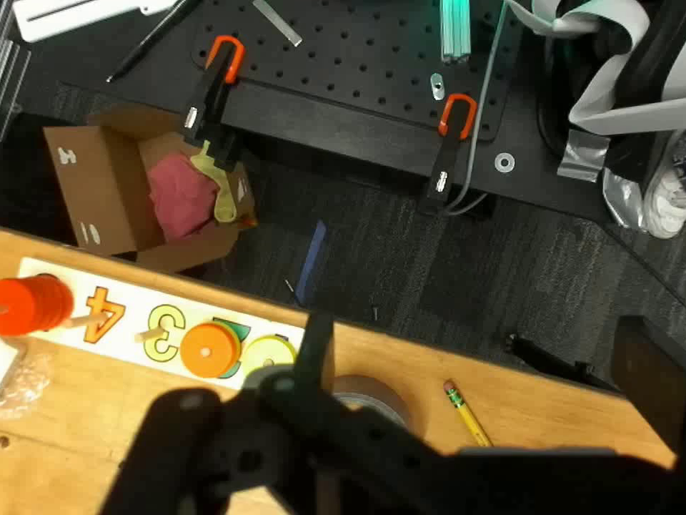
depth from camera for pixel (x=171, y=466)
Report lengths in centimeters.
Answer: It's about 9.1 centimeters away.
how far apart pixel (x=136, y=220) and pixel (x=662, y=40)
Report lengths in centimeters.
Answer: Best guess: 111.1 centimeters.
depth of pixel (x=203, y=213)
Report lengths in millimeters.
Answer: It's about 1316 millimeters away.
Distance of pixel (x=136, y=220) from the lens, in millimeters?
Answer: It's roughly 1222 millimeters from the lens.
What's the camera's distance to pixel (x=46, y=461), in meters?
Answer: 0.400 meters from the camera.
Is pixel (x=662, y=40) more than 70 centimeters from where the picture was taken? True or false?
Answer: False.
